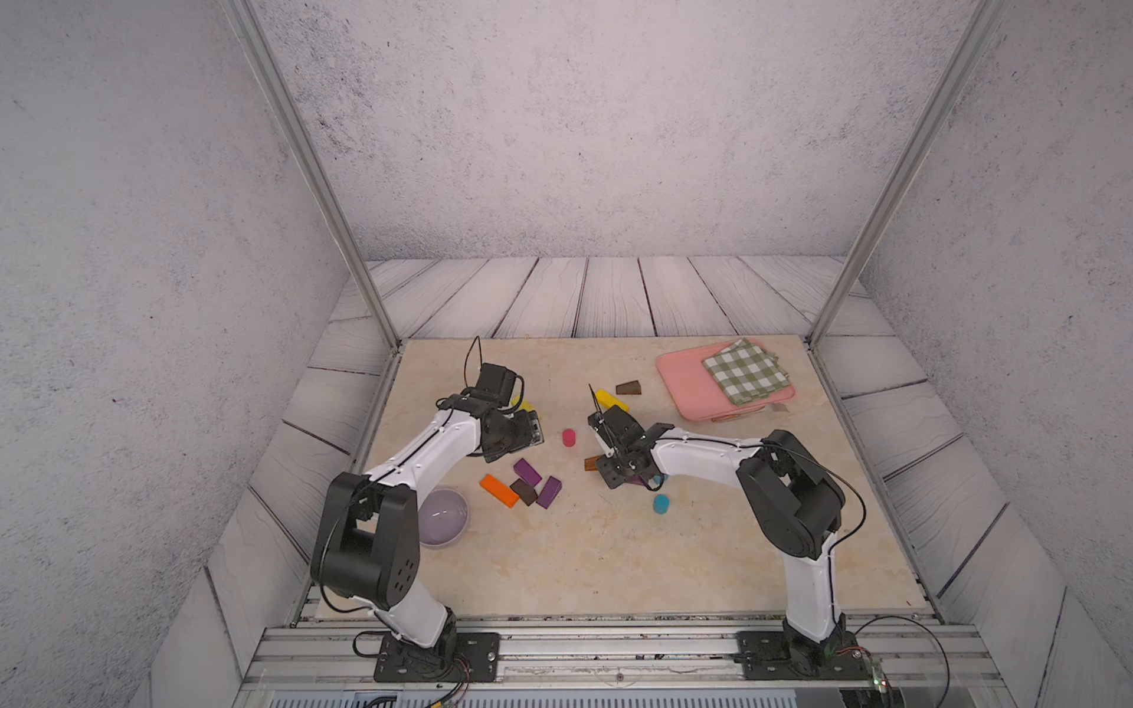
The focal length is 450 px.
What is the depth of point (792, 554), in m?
0.53
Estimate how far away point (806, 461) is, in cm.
54.7
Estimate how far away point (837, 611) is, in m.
0.63
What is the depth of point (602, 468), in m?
0.88
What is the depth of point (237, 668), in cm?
71.8
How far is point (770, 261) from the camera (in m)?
1.09
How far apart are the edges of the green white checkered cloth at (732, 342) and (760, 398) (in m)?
0.18
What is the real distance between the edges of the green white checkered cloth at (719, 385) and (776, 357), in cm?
18.1
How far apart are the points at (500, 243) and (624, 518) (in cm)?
68.2
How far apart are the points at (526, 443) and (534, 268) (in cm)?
48.6
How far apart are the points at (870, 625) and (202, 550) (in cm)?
105.9
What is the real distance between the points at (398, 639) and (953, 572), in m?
0.96
